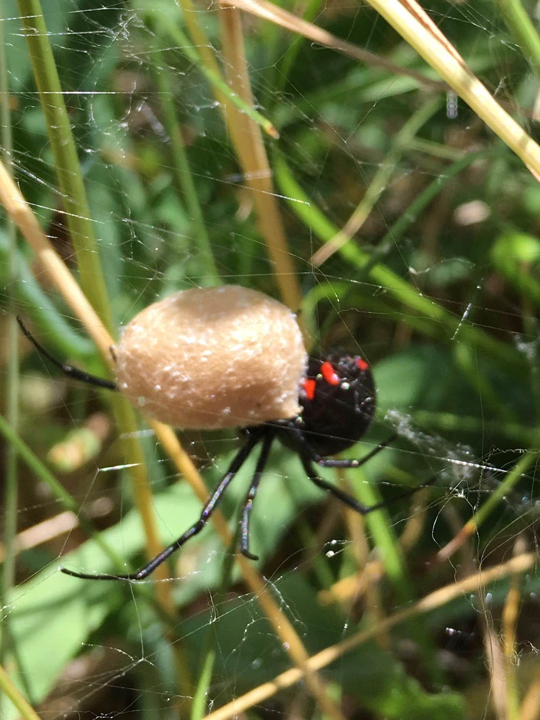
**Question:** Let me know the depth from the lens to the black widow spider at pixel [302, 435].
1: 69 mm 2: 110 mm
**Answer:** 1

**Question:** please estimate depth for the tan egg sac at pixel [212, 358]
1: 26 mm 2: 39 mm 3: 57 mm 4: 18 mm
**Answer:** 3

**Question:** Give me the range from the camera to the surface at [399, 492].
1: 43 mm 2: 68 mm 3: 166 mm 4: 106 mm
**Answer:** 2

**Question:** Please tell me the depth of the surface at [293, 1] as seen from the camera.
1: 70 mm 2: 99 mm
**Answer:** 1

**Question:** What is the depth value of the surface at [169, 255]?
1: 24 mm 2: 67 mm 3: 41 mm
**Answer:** 2

